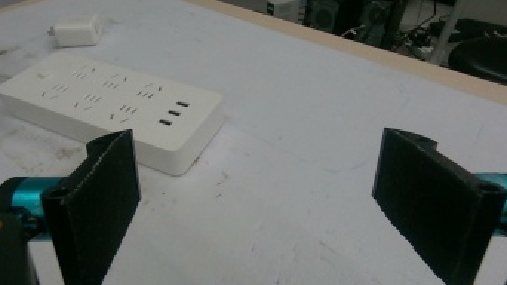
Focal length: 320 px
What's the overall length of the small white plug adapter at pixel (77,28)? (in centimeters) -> Roughly 6.8 centimetres
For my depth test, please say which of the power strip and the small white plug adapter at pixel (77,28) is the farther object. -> The small white plug adapter
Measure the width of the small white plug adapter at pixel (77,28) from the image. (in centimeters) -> Roughly 3.7 centimetres
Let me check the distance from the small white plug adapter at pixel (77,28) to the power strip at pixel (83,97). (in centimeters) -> Roughly 18.3 centimetres
